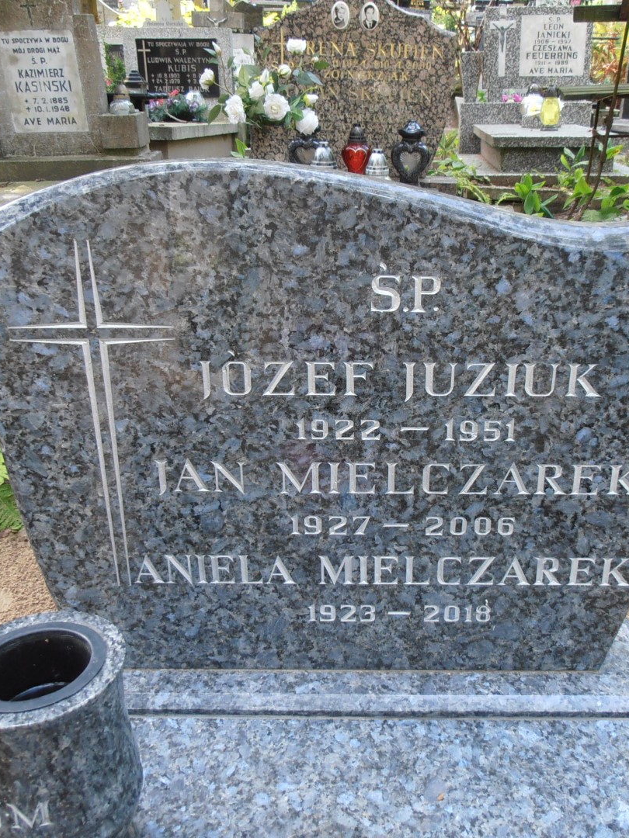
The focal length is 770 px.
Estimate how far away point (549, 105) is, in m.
4.737
